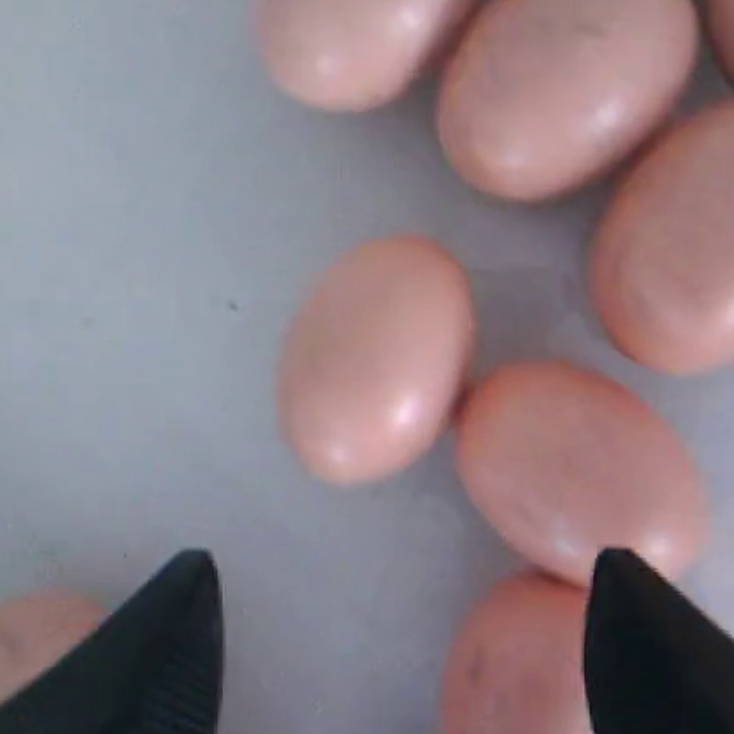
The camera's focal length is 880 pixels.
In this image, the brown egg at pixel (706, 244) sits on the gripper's right.
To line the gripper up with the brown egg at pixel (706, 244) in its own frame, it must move 3.6 cm up.
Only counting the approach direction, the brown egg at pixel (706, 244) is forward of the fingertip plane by 6.9 cm.
